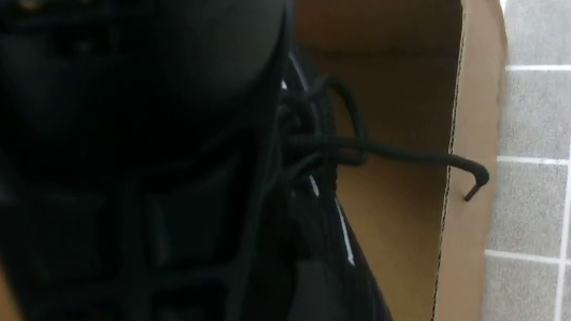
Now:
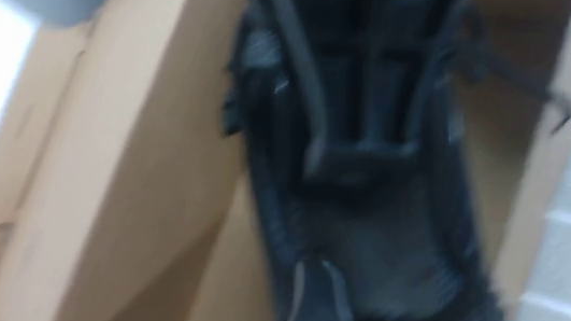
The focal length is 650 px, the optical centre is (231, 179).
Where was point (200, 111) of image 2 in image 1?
hidden
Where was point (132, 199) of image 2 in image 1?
out of view
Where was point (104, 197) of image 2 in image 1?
out of view
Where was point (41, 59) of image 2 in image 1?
out of view
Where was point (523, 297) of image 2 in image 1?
out of view
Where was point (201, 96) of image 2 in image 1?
hidden
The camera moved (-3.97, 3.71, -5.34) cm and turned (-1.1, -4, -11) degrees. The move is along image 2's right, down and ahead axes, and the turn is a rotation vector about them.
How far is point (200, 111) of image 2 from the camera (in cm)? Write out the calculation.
Match in image 1: hidden, so can't triangulate
Depth ≈ 42.8 cm
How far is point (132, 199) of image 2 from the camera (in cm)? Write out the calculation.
Match in image 1: out of view, so can't triangulate
Depth ≈ 40.1 cm
